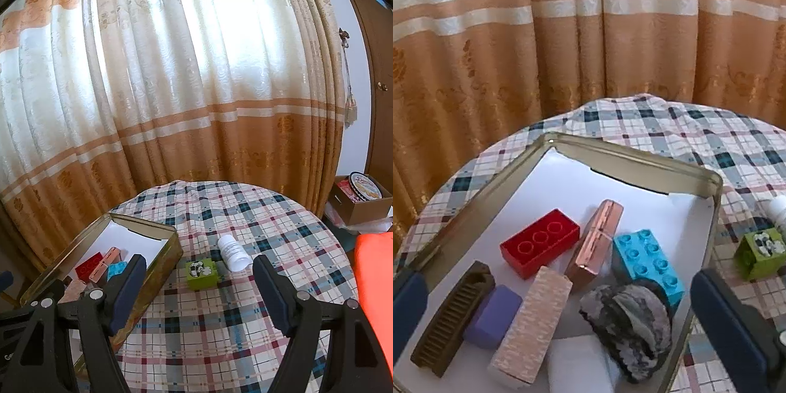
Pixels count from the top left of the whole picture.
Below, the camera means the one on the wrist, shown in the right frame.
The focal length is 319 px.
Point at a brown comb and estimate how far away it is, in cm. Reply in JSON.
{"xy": [455, 318], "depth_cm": 20.9}
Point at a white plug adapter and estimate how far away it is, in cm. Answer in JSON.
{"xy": [580, 382], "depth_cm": 16.5}
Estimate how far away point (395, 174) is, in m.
0.763
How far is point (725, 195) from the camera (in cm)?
31.6
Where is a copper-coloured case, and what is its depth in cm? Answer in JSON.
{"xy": [596, 245], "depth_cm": 22.8}
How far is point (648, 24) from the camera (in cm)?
53.7
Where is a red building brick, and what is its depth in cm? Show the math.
Position in the image: (540, 250)
Edge pixels: (509, 265), (573, 220)
Size in the image = sqrt((573 - 509)^2 + (265 - 220)^2) = 78 px
Actual size: about 6.6 cm
Distance = focal length * actual size / size in the image = 319 * 6.6 / 78 = 27.0 cm
